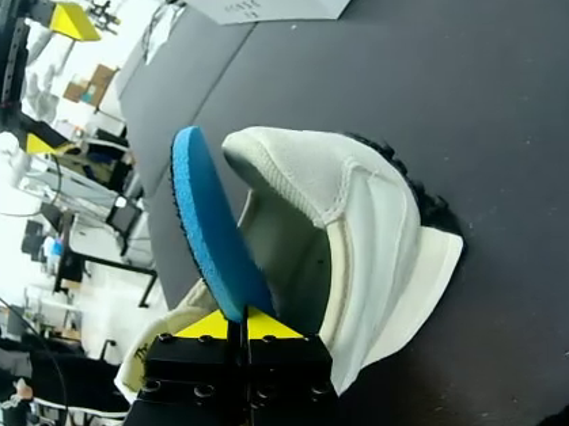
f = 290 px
How far is the surface at column 113, row 194 away from the surface at column 398, row 305 in centimeters? Round it. Just the number.
211
The surface at column 398, row 305 and the surface at column 113, row 194: which is further from the camera?
surface at column 113, row 194
does the surface at column 103, row 134 exceed 620 centimetres in distance from the camera
Return a boolean.
false
Report the depth value at the surface at column 101, row 83. Give it in centimeters. Round it. Just the number.
314
